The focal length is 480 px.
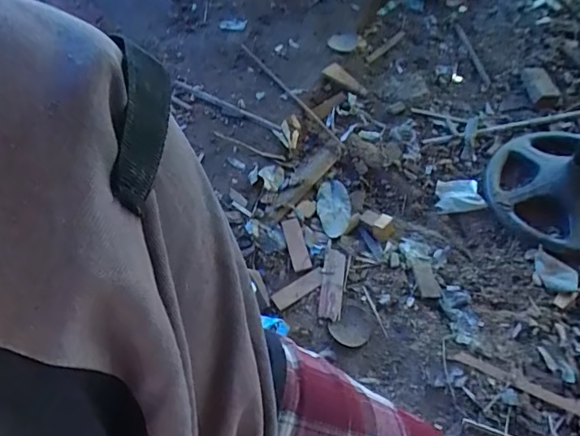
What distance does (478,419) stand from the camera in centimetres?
98.3

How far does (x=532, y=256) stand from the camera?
119.1 cm

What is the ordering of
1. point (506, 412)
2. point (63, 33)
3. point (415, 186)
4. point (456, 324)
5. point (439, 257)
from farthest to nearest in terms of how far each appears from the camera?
point (415, 186) > point (439, 257) > point (456, 324) > point (506, 412) > point (63, 33)

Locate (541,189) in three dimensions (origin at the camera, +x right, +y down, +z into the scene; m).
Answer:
(0.657, -0.073, 1.262)

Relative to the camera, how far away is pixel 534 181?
1272 millimetres

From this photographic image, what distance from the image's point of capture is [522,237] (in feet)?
4.019

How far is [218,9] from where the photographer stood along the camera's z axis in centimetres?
177.9

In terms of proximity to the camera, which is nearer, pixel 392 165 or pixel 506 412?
pixel 506 412

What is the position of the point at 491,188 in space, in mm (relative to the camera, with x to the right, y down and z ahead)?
(546, -80, 1307)

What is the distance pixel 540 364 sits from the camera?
102.1 cm

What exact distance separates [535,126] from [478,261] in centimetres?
54.2

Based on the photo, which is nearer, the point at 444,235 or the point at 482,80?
the point at 444,235

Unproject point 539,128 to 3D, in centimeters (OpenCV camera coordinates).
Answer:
(75.1, -26.7, 145.2)

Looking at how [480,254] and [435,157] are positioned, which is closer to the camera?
[480,254]

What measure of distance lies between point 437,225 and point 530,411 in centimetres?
48.4

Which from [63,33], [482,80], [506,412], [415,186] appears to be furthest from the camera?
[482,80]

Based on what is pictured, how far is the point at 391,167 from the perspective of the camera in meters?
1.358

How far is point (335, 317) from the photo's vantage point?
3.640ft

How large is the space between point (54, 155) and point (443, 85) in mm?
1583

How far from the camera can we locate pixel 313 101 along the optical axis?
4.828ft

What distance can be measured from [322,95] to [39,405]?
1.468 meters

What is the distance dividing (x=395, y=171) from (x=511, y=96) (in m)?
0.519

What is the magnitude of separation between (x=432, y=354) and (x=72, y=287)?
1043 mm
